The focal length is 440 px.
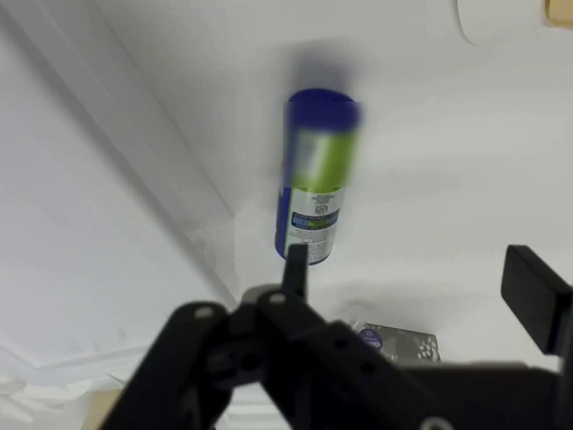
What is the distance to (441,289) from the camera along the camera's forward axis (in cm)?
45.8

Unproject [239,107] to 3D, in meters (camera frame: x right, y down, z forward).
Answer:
(-0.034, -0.078, 0.322)

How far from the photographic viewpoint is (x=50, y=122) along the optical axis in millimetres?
204

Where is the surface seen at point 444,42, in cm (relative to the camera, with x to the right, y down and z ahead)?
(10.4, -11.3, 27.9)

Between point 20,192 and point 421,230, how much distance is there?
0.31 m

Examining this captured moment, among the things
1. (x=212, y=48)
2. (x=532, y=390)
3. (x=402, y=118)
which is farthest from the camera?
(x=402, y=118)

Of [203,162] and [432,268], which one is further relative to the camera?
[432,268]

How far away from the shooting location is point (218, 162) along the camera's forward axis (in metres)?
0.36

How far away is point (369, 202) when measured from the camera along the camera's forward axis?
1.241 feet

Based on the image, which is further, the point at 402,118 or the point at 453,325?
the point at 453,325

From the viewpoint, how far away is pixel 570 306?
11.6 centimetres

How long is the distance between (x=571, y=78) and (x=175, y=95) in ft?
0.91

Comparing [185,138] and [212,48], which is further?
[185,138]

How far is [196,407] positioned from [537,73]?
306 millimetres

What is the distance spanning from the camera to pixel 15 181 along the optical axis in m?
0.23

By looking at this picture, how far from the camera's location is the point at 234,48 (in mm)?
293

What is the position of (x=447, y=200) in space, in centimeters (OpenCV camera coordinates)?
(14.1, -1.2, 37.2)

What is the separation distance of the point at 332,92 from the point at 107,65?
14.2 centimetres

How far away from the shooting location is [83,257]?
268mm

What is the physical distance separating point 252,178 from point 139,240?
133mm

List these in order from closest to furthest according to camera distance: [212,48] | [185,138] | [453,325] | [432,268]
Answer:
1. [212,48]
2. [185,138]
3. [432,268]
4. [453,325]

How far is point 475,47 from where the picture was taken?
0.28 meters

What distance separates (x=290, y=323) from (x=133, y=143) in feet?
0.58
